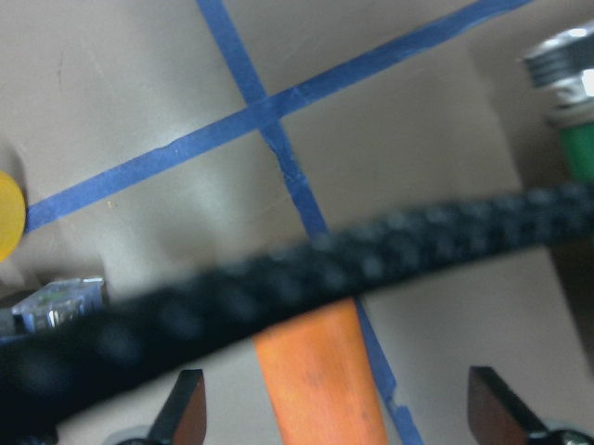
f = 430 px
What is the Euclidean distance from the gripper fingertips to the yellow button in mm?
Approx. 152 millimetres.
